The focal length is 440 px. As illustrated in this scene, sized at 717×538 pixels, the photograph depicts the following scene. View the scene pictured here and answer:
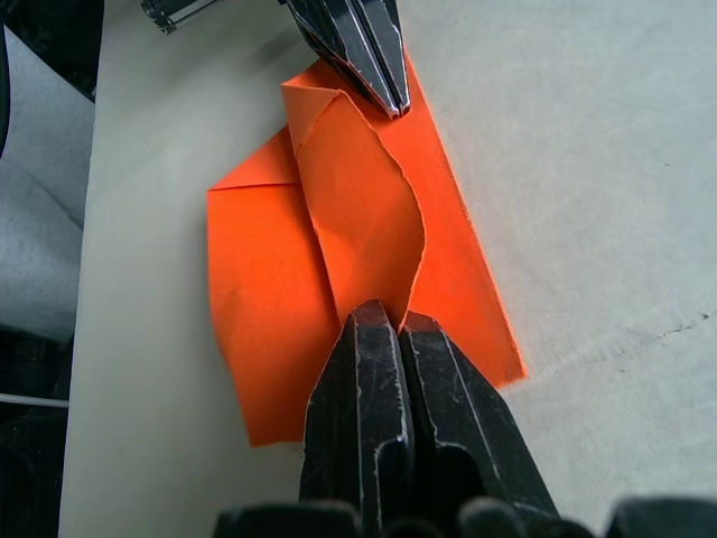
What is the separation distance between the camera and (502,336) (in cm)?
9.8

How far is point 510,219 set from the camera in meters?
0.107

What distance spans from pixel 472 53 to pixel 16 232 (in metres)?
0.411

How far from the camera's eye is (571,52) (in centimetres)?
11.7

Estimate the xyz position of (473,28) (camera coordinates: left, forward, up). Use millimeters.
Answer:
(-35, 134, 73)

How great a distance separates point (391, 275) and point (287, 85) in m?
0.075

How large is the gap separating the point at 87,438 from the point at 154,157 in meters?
0.114

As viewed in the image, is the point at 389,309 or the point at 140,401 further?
the point at 140,401

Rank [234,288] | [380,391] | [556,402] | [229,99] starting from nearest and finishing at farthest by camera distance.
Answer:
[380,391]
[556,402]
[234,288]
[229,99]

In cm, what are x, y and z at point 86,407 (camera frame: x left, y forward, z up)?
(9.6, 15.3, -5.0)

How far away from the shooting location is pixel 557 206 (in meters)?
0.103

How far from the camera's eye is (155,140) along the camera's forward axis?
0.636 ft

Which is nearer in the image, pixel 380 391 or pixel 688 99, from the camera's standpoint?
pixel 380 391

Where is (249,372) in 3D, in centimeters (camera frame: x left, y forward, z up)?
(2.8, 11.1, -2.7)

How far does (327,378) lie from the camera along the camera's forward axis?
0.071 meters

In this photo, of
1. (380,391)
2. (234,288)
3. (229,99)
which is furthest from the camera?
(229,99)

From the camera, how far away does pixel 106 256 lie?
0.179 meters

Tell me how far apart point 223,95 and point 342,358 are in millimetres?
150

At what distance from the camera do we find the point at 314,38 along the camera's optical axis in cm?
13.3

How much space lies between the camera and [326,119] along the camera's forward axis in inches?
5.02

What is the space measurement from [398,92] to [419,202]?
0.033 m

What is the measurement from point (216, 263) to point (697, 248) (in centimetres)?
11.7

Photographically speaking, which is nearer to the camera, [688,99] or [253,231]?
[688,99]
